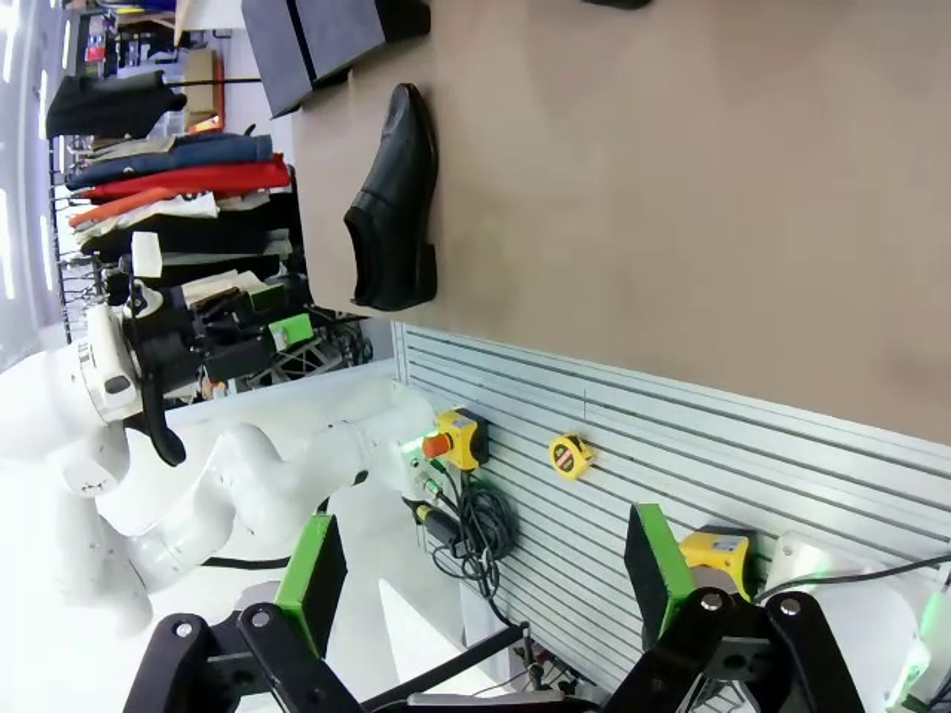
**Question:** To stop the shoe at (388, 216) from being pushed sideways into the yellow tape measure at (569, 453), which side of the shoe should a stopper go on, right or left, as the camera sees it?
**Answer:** right

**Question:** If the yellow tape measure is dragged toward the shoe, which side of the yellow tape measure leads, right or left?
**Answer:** left

